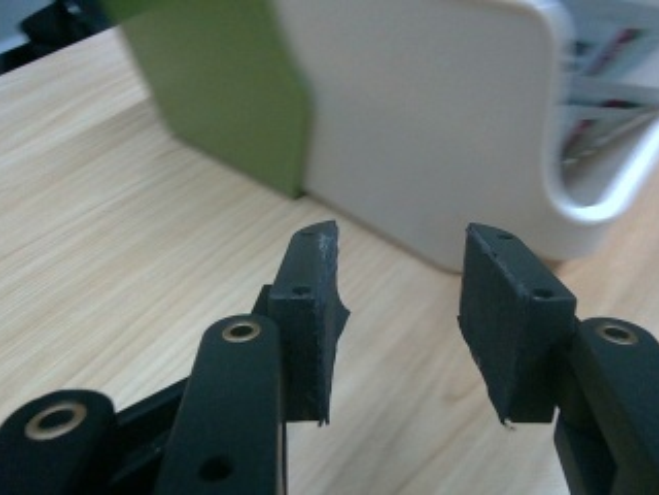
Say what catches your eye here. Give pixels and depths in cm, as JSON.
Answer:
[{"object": "green lid", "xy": [223, 93], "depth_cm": 21.1}, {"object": "white box", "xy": [429, 124], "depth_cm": 13.8}]

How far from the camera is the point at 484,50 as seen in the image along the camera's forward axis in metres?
0.106

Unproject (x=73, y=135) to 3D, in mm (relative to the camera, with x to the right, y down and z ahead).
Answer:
(-178, -78, 323)

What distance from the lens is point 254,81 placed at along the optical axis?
0.186m

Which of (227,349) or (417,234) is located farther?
(417,234)

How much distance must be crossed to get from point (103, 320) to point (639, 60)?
25.6cm

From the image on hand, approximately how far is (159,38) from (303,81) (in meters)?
0.097

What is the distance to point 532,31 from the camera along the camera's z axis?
9.5cm

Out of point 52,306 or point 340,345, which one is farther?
point 52,306

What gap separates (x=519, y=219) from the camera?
0.442 feet

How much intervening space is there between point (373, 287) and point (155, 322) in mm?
96

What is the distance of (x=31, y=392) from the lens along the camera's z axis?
0.185 metres

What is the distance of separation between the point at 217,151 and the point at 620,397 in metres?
0.240

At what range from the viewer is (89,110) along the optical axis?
34.5 cm

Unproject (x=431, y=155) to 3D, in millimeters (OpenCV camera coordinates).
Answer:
(34, -30, 146)

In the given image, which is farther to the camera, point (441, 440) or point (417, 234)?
point (417, 234)

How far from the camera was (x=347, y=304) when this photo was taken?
187 mm

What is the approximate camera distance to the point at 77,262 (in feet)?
0.763
